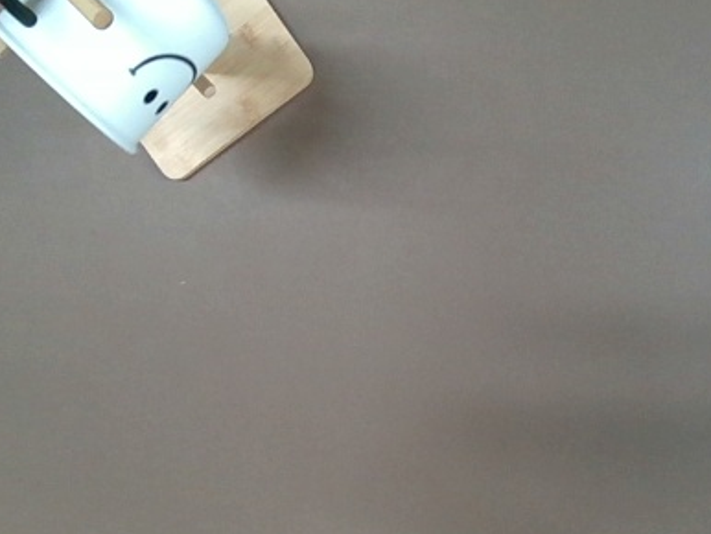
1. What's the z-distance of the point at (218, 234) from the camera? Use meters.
around 0.648 m
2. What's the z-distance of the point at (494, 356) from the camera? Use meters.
around 0.632 m
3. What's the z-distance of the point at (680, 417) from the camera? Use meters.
around 0.620 m
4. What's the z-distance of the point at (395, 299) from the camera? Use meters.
around 0.637 m
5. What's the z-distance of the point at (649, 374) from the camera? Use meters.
around 0.620 m
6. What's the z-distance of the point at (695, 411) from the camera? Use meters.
around 0.618 m
